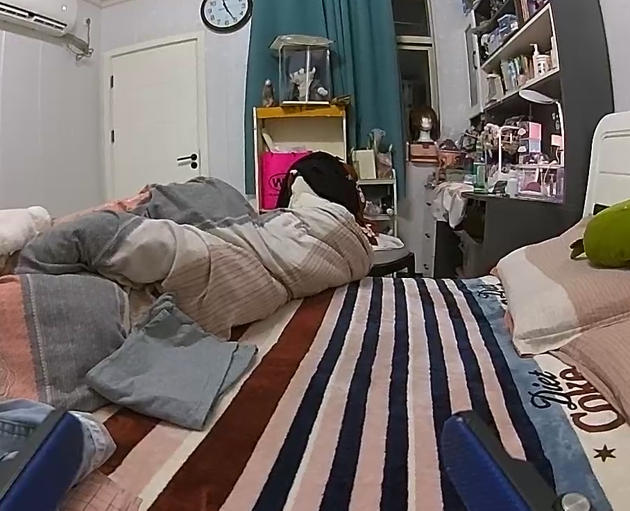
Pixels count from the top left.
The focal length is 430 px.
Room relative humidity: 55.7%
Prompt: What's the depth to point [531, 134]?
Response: Around 198.4 cm

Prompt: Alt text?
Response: A bedroom with a striped blanket on the bed, a heaped duvet and folded clothing.

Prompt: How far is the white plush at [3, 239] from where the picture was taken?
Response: Around 61.1 cm

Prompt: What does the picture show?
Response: It shows a bed in a lived-in bedroom, with a white door, teal curtains and cluttered shelves behind it, seen between two blue gripper jaws.

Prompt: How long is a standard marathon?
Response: A standard marathon is about 42.2 kilometres long.

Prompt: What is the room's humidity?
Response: 55.7% relative humidity

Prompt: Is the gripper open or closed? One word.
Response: Open

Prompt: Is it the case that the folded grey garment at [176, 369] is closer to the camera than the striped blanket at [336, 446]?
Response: No

